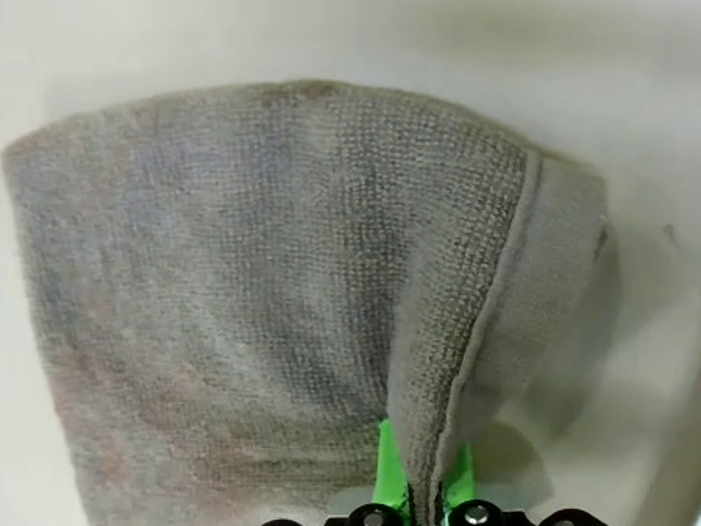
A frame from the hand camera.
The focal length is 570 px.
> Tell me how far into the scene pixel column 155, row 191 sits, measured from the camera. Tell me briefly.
Approximately 0.132 meters.
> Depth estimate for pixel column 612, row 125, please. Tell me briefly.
About 0.124 meters.
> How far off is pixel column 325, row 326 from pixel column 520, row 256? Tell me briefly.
0.047 meters or so.
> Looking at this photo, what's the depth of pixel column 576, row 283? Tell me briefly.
Close to 0.114 meters.
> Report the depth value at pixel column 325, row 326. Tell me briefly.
Around 0.129 meters.
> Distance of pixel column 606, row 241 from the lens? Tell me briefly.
Looks like 0.132 meters.
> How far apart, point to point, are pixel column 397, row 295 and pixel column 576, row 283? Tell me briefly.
About 0.039 meters, straight-line.
